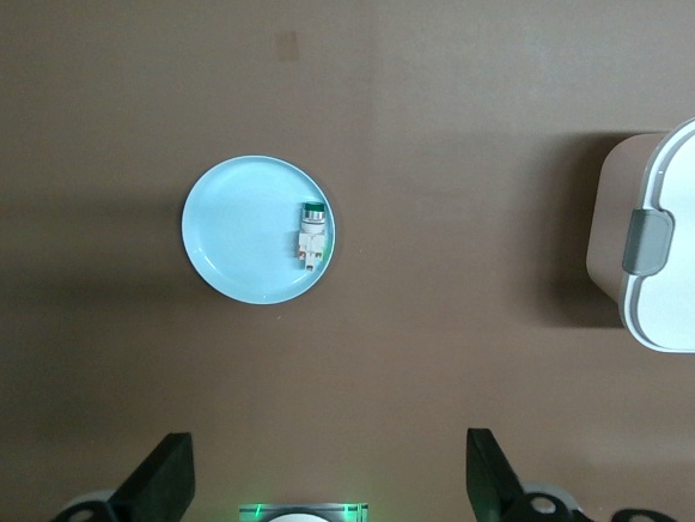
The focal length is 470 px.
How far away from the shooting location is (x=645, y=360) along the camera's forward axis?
636 millimetres

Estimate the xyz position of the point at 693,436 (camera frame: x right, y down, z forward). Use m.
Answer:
(0.520, 0.264, 0.672)

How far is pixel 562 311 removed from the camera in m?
0.615

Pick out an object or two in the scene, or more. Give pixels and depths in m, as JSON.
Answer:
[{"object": "component", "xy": [312, 230], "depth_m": 0.551}]

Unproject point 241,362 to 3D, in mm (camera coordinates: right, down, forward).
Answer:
(-144, 138, 633)

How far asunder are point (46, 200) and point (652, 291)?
686 mm

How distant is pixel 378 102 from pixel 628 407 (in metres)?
0.560

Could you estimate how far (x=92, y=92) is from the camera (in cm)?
53.5

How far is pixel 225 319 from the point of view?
2.018 feet

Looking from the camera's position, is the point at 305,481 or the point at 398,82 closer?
the point at 398,82

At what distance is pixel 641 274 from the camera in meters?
0.441

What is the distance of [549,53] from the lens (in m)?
0.524

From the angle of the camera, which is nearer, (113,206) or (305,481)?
(113,206)

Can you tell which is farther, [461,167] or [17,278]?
[17,278]

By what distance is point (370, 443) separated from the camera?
0.673 meters

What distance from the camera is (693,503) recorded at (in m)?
0.708

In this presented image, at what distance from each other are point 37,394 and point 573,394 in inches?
29.61

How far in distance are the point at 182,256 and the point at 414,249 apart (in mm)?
294
